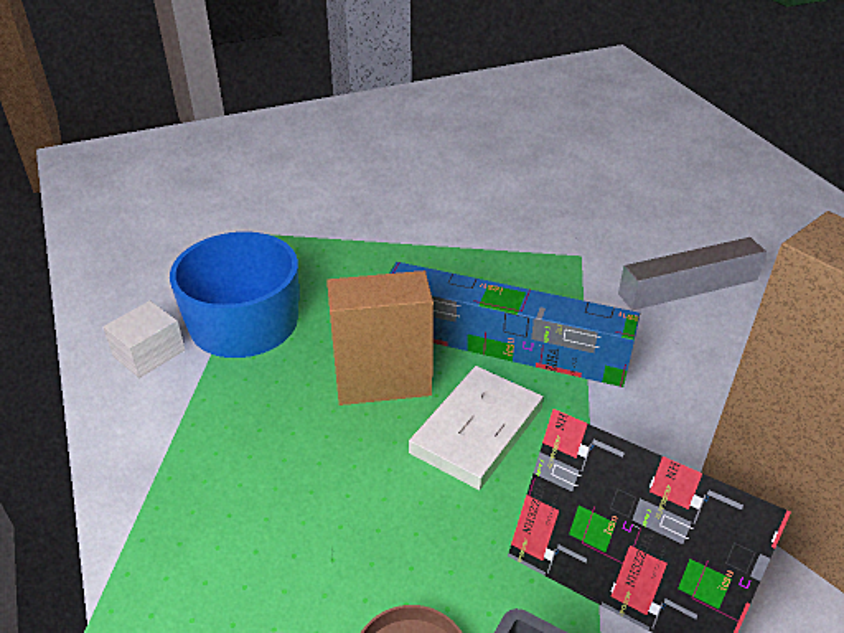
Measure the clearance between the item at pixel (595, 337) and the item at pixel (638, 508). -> around 13.6 cm
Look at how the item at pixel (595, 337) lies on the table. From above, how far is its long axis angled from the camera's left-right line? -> around 19°
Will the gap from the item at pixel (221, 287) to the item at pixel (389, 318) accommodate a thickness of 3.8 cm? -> yes
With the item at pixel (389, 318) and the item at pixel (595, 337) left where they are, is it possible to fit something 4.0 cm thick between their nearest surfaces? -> no
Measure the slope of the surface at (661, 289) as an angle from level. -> around 90°
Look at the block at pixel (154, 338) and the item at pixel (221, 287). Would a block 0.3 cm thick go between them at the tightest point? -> yes
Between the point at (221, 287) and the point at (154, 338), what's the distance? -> around 9.8 cm
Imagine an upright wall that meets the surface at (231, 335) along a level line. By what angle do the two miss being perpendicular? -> around 84°
